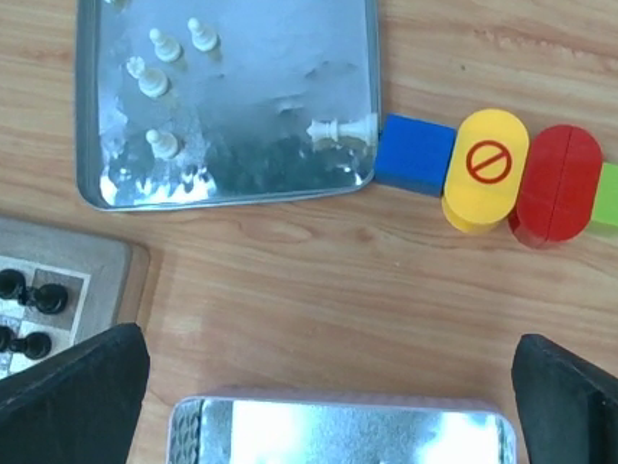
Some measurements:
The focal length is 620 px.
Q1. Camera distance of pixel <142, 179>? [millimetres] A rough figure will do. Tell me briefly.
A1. Around 385 millimetres.

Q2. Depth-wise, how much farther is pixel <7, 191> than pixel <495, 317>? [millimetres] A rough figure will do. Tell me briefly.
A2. Just about 65 millimetres.

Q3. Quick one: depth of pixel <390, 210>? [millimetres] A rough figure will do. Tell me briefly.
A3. The depth is 360 millimetres.

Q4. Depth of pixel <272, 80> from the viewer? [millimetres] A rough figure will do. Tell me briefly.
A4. Its depth is about 384 millimetres.

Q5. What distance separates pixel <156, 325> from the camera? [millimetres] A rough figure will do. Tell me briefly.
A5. Close to 371 millimetres.

